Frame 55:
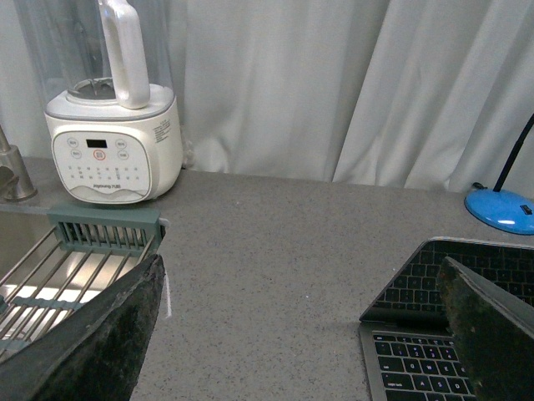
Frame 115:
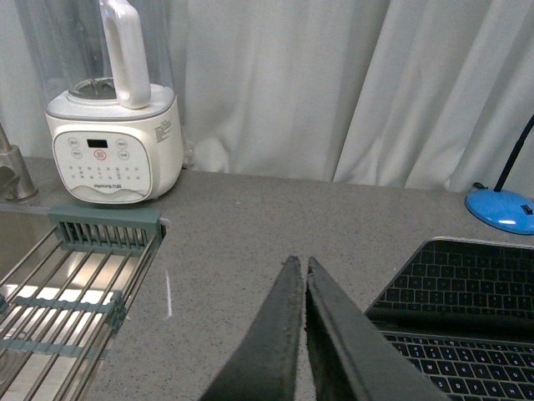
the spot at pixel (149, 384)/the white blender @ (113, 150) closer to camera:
spot at pixel (149, 384)
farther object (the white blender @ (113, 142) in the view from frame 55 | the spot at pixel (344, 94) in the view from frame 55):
spot at pixel (344, 94) in the view from frame 55
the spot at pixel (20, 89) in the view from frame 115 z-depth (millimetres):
664
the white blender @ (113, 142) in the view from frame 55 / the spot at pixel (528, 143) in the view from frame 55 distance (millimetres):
781
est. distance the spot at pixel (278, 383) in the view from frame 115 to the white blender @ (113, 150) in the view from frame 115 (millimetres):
544
